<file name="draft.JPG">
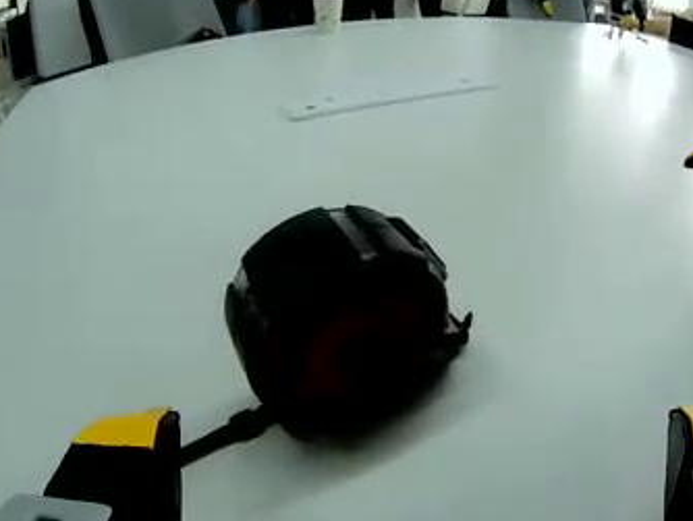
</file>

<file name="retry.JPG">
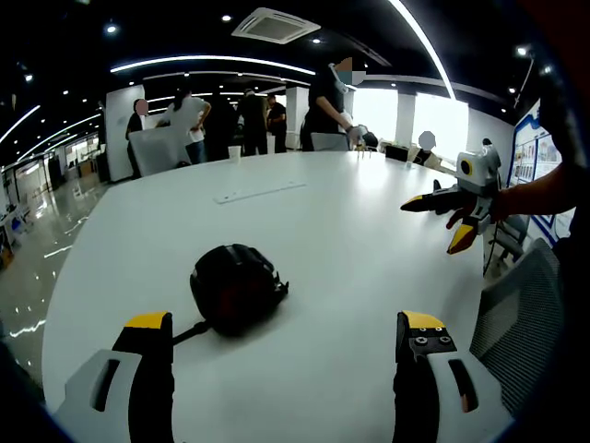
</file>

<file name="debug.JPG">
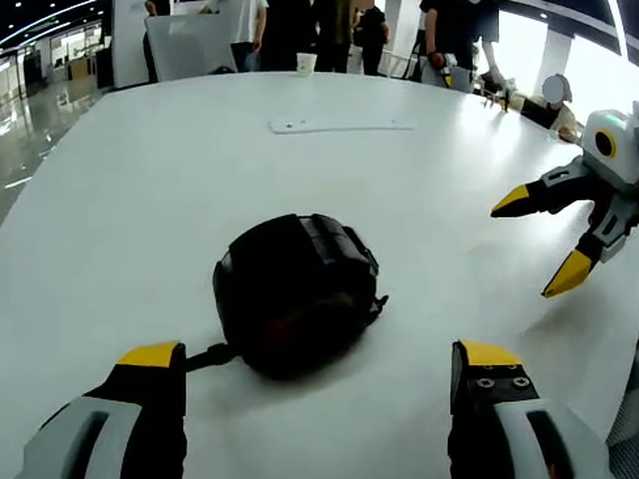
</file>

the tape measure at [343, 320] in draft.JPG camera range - 14.4 centimetres.
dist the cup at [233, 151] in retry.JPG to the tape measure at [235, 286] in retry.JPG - 90.1 centimetres.
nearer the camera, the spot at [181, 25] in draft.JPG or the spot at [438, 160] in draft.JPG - The spot at [438, 160] in draft.JPG.
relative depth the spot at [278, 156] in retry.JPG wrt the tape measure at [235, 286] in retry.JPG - 101.2 centimetres.
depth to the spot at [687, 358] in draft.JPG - 19.0 centimetres.
